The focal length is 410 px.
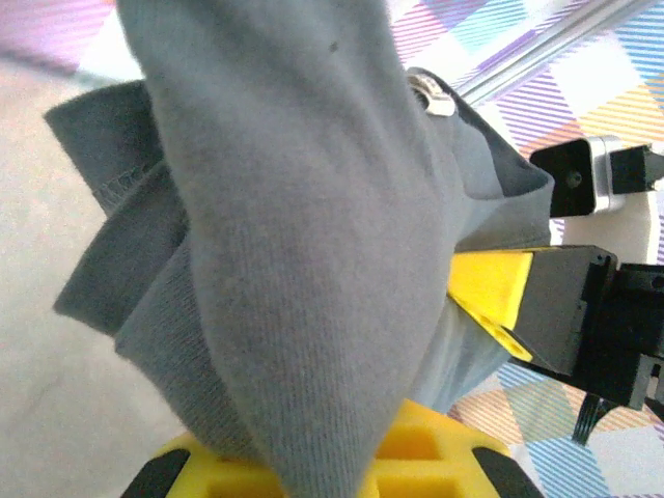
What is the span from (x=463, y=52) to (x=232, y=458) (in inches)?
25.38

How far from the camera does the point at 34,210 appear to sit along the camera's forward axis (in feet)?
0.980

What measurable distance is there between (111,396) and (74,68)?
303 millimetres

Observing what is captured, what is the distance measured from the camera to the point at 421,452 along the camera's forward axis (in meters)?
0.068

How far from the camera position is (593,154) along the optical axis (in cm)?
21.1

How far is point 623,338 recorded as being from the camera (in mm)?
180

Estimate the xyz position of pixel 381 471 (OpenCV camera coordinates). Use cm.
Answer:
(0.8, 3.2, 5.8)

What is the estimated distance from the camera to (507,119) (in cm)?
65.6

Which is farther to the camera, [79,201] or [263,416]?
[79,201]

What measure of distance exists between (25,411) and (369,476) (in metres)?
0.280

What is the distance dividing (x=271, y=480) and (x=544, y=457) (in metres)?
0.734

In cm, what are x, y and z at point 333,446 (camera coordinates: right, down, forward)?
(0.1, 2.8, 5.7)

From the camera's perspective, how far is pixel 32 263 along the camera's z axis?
0.931ft

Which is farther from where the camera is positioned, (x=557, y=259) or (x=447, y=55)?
(x=447, y=55)

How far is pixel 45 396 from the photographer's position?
0.259 metres

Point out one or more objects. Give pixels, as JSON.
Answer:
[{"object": "cloth", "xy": [301, 239]}]

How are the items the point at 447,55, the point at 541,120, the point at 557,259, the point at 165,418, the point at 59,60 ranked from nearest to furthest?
the point at 557,259
the point at 165,418
the point at 59,60
the point at 447,55
the point at 541,120

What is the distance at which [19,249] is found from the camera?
281 mm
